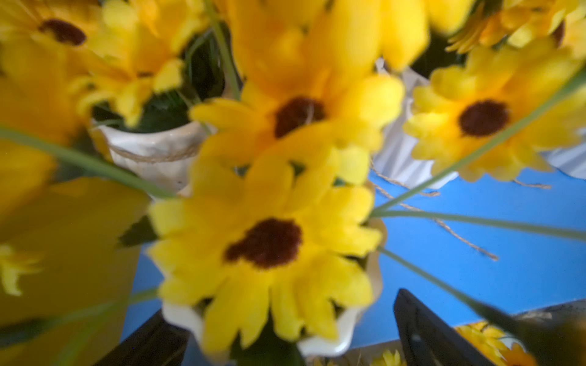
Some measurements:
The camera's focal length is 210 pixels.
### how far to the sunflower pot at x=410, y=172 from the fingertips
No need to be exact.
~13 cm

